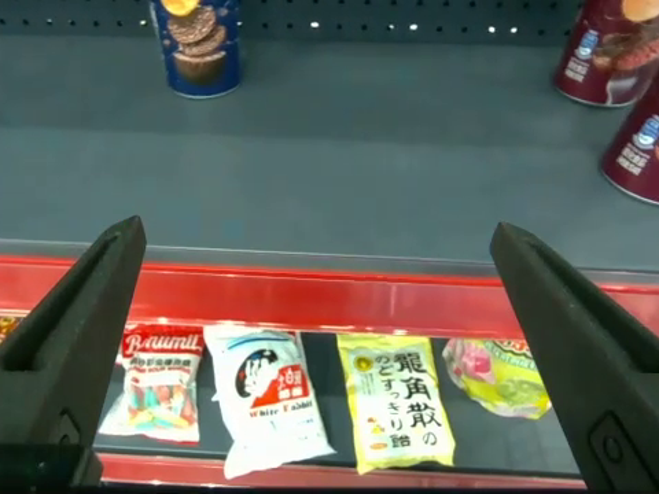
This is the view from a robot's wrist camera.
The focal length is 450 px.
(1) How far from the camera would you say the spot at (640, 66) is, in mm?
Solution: Approx. 363mm
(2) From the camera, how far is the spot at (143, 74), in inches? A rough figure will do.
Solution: Approx. 15in
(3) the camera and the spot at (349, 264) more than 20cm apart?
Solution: Yep
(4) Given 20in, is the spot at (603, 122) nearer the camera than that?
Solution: Yep
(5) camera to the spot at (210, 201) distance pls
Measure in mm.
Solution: Approx. 276mm
